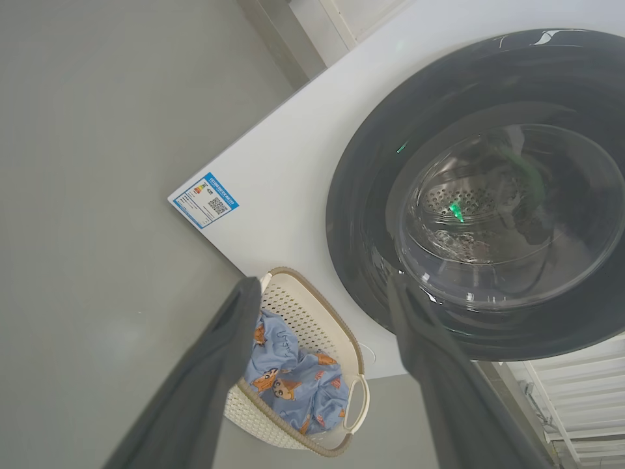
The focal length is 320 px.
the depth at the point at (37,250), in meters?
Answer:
0.408 m
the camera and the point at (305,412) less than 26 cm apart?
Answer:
no
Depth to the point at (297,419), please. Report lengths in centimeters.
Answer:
52.3 cm
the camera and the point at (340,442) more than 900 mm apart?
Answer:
no
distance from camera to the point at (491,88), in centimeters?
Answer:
31.3 cm
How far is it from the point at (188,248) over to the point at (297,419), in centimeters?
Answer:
33.5 cm
